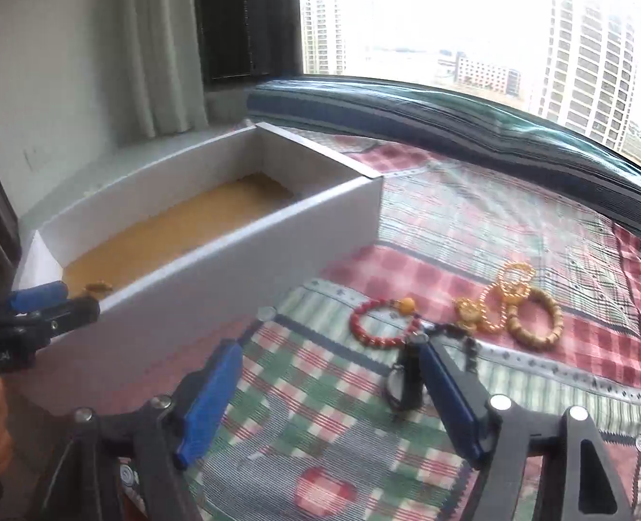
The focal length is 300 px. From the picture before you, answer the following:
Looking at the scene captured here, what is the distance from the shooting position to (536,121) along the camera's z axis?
478 millimetres

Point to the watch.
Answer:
(404, 379)

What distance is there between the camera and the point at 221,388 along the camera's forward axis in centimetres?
9.0

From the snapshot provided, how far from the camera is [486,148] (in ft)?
1.684

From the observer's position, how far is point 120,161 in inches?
30.05

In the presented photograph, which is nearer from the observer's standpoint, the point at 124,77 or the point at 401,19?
the point at 401,19

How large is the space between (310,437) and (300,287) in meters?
0.171

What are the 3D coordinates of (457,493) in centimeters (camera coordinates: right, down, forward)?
(10.9, 19.0, 16.3)

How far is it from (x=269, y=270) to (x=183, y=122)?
836 mm

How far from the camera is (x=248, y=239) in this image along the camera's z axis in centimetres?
25.8

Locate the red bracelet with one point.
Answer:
(385, 326)

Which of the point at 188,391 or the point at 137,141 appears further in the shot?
the point at 137,141

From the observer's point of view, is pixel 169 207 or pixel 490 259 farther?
pixel 169 207

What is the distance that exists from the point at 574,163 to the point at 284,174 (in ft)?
1.962

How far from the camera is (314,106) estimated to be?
676 mm

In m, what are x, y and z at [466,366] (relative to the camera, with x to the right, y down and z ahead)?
(0.141, 0.103, 0.248)

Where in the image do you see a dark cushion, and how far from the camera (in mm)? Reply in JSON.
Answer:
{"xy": [478, 123], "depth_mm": 503}

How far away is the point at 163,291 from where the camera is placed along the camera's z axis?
8.97 inches

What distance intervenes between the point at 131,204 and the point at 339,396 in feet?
1.466

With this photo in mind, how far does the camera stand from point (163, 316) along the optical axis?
0.240m

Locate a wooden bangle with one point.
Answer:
(536, 326)
